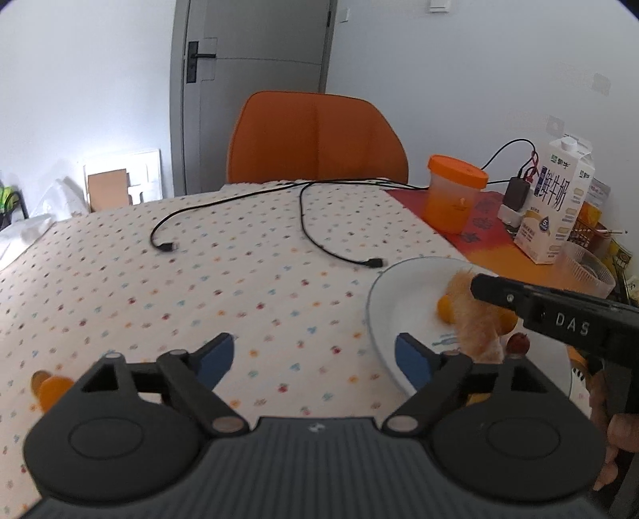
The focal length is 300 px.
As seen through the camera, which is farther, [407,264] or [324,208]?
[324,208]

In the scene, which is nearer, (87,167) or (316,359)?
(316,359)

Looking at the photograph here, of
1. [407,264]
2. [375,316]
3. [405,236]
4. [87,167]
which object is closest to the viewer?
[375,316]

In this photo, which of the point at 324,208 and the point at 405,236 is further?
the point at 324,208

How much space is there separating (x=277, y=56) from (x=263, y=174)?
1.177 metres

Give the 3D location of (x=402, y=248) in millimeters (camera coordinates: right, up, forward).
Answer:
(114, 24, 383)

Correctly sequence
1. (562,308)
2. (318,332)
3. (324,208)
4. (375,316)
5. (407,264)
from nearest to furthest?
(562,308)
(375,316)
(318,332)
(407,264)
(324,208)

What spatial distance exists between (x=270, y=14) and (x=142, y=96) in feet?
2.662

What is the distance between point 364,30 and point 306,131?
96.4 centimetres

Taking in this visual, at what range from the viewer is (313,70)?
1460 mm

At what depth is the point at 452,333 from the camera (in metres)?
0.260

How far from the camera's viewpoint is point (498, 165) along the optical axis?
2.492ft

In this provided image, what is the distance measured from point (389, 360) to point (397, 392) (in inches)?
1.67

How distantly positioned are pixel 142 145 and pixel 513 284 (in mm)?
1710

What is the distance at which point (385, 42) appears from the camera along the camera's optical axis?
1.024 m

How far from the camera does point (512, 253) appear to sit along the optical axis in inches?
17.11

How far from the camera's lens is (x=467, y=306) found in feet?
0.650

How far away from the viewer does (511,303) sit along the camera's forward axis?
0.157 meters

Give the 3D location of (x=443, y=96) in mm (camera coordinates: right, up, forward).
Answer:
(455, 613, 869)

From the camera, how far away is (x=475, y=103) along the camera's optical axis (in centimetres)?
76.1

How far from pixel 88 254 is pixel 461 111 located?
3.514ft

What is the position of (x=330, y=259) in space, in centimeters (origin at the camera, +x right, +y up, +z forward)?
(1.5, 0.8, 34.3)

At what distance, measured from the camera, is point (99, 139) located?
116.7cm
